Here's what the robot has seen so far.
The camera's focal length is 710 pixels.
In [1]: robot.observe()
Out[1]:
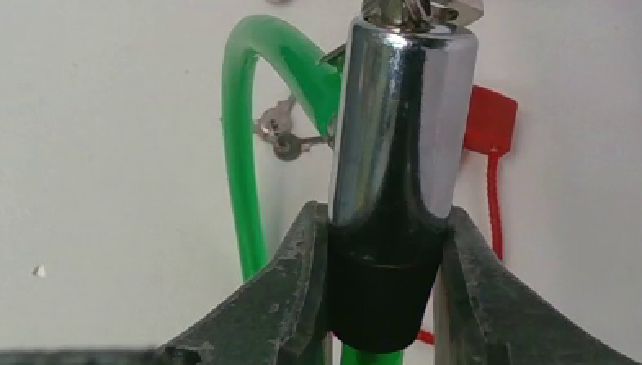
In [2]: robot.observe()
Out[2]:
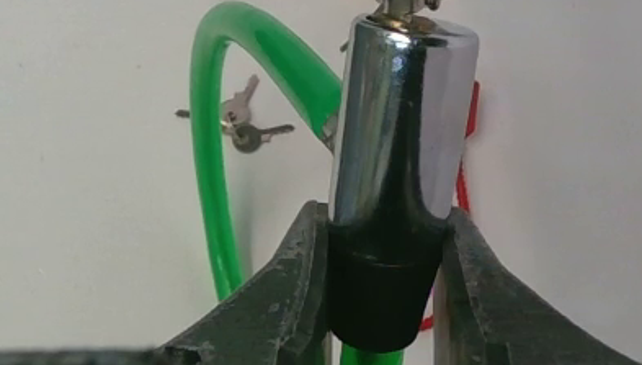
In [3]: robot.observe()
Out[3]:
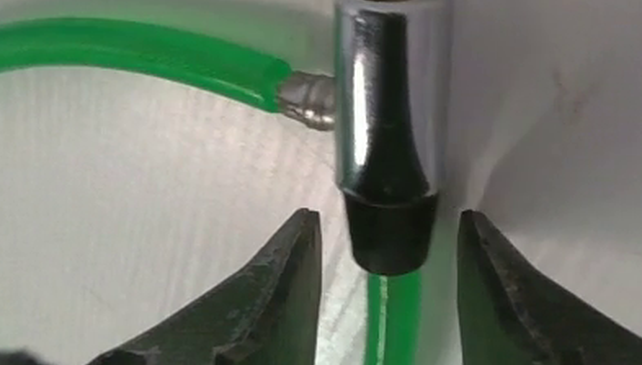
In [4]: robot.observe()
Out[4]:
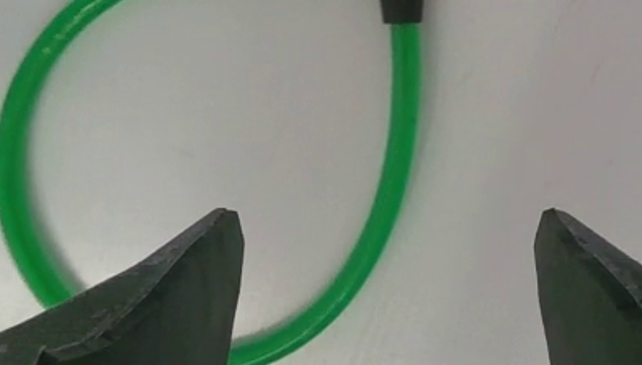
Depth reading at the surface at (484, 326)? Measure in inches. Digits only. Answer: 13.0
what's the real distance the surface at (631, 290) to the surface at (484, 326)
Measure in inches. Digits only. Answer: 9.5
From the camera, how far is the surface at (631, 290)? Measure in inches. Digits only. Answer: 3.8
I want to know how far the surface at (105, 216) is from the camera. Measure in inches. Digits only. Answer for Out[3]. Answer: 8.3
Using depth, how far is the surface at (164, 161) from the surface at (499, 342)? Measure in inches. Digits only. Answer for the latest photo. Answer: 7.0
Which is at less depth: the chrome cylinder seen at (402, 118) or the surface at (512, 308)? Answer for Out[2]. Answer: surface at (512, 308)
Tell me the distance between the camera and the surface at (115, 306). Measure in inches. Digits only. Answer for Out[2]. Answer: 12.5
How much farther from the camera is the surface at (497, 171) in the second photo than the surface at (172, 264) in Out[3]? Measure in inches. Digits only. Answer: 7.1
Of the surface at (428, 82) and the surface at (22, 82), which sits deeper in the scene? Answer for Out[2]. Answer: surface at (22, 82)
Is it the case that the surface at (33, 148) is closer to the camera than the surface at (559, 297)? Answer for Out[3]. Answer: no
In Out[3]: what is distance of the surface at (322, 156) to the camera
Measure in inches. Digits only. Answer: 6.4
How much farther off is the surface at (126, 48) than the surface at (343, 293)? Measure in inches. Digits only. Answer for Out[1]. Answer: 9.5
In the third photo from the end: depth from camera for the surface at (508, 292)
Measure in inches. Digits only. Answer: 3.8
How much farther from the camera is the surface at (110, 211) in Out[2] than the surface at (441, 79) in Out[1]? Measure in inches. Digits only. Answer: 8.8
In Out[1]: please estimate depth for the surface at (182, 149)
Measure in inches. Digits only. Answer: 14.0
